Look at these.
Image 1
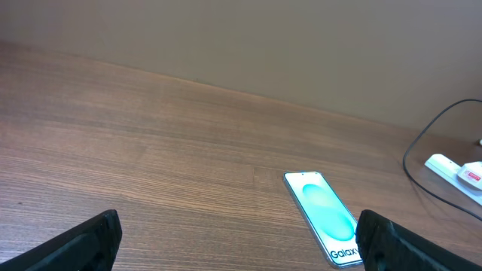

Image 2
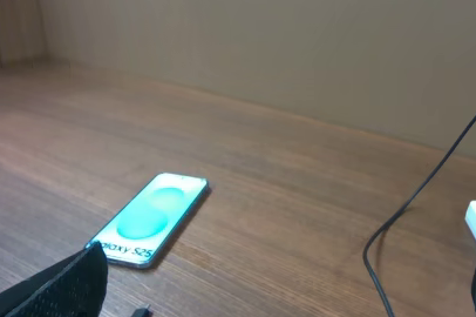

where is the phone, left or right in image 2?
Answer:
Left
